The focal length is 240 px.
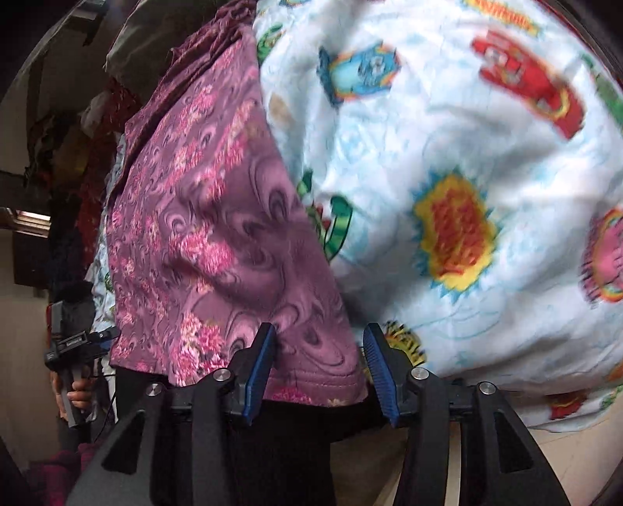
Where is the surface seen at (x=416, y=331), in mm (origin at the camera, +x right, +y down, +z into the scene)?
(45, 29, 95)

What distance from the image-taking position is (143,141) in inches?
10.89

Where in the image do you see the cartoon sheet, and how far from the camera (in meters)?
(467,194), 0.075 meters

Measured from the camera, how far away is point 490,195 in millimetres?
70

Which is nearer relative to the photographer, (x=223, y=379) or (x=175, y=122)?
(x=223, y=379)

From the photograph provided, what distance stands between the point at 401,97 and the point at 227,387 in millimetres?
130

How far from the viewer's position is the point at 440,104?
0.069 m

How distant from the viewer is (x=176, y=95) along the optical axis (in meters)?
0.227

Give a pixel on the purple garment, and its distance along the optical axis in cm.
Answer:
(203,233), 14.0 cm

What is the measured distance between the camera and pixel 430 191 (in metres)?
0.080

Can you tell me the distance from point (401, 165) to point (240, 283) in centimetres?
9.5

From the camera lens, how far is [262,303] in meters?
0.124

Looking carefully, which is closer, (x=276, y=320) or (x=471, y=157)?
(x=471, y=157)

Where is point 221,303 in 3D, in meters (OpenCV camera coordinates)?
(-0.059, 0.025, 0.143)

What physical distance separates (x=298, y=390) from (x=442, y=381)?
76mm

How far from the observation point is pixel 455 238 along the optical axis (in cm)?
8.1

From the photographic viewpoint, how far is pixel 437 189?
7.9 centimetres

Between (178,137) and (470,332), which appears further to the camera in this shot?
(178,137)
